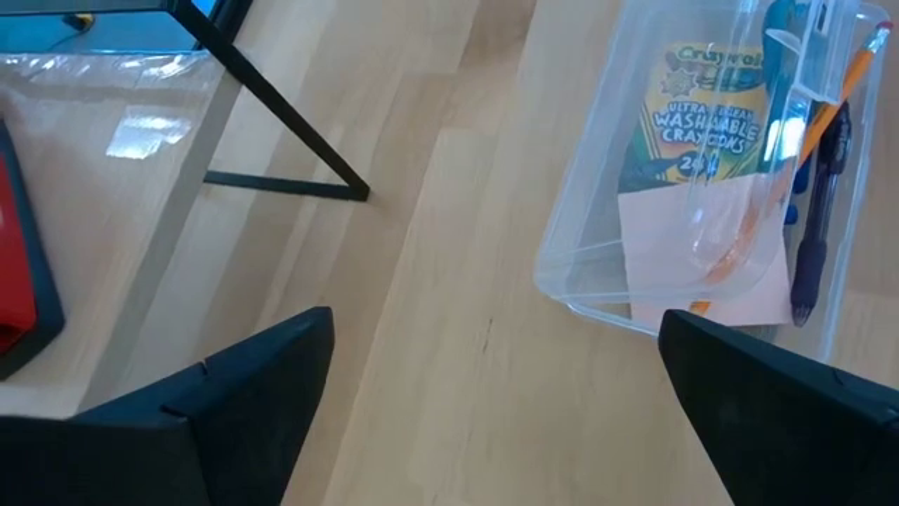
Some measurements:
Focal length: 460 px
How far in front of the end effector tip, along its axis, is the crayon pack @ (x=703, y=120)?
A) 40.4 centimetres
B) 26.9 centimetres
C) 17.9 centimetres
C)
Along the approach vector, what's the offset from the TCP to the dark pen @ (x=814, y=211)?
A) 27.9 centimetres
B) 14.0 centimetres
B)
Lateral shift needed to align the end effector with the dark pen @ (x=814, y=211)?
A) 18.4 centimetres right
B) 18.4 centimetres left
A)
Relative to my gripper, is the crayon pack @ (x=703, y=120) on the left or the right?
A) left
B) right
B)
